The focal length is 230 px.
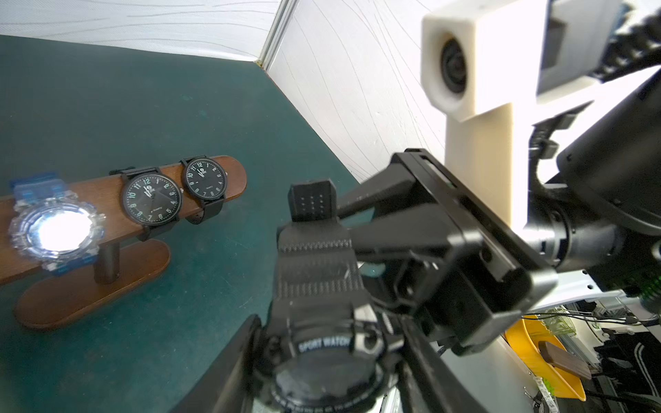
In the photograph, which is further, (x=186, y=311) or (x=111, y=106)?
(x=111, y=106)

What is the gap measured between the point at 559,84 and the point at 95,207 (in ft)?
0.848

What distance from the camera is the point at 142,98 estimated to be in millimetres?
410

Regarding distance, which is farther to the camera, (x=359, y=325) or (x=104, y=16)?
(x=104, y=16)

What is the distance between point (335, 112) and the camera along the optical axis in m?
0.708

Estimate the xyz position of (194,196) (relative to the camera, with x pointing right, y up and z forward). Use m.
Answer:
(-0.119, 0.002, 0.208)

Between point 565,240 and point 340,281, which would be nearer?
point 340,281

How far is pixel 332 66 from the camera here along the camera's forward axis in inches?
26.02

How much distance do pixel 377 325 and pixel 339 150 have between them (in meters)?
0.708

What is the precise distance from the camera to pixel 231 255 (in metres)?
0.353

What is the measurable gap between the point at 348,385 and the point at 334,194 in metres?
0.065

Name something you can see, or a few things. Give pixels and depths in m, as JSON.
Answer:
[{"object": "black sport watch", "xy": [318, 286], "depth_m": 0.078}, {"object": "stand", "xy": [96, 193], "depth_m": 0.165}]

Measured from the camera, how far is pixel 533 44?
72 millimetres

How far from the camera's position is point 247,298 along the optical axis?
33.4cm

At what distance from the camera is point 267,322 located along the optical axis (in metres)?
0.072

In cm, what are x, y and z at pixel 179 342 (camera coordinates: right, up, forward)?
(-16.9, -15.5, 26.7)

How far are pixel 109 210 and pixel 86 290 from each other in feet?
0.447

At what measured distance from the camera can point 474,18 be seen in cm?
6.9
